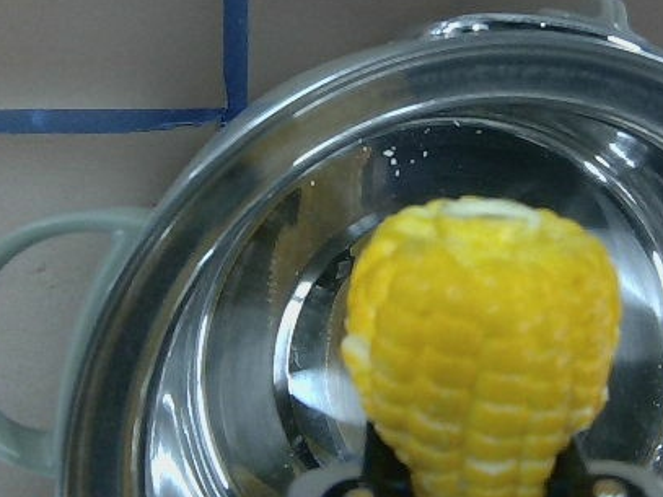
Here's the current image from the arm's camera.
Give me the side offset to the pot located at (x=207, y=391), measured from the fingertips. (in centimetres)
Answer:
left by 7.7 centimetres
Distance, please: fingertips to the corn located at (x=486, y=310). (in centimetres)
Answer:
~5.1 centimetres
What forward advance puts the fingertips level with the pot, in centimetres?
Answer:
~8.7 centimetres
